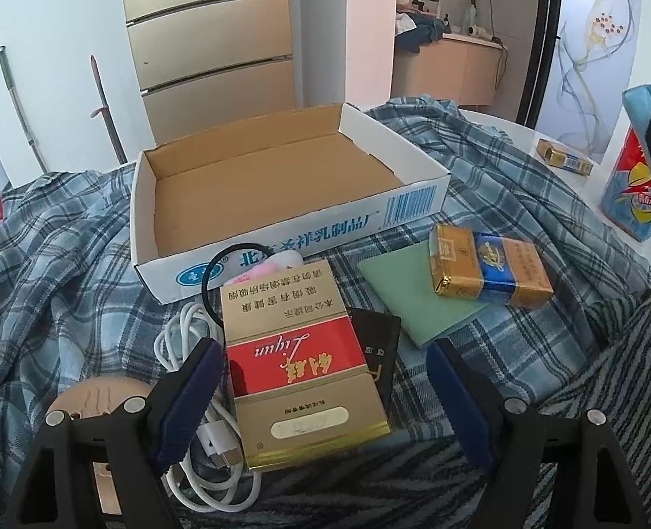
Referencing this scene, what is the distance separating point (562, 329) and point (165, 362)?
0.252 metres

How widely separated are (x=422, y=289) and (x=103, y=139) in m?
1.601

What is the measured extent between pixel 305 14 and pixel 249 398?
5.262 feet

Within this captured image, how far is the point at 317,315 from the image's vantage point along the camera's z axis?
0.133 metres

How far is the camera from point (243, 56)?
31.87 inches

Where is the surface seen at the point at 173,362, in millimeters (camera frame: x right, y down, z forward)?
(-76, 49, 137)

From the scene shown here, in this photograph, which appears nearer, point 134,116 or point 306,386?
point 306,386

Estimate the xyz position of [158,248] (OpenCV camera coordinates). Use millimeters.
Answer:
(-134, -13, 224)

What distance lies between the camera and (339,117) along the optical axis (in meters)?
0.344

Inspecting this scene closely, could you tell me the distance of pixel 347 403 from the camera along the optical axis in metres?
0.108

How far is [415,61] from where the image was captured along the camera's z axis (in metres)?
1.128

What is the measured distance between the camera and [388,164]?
299mm

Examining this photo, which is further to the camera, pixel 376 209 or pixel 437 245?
pixel 376 209

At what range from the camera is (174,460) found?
0.203ft

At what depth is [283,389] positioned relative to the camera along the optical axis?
4.43 inches

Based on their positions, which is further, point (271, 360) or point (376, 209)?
point (376, 209)

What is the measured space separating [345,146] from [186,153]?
0.576 ft

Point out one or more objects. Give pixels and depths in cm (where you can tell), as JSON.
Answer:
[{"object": "plaid cloth", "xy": [46, 280]}, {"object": "red-and-gold carton", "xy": [298, 361], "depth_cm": 12.0}]
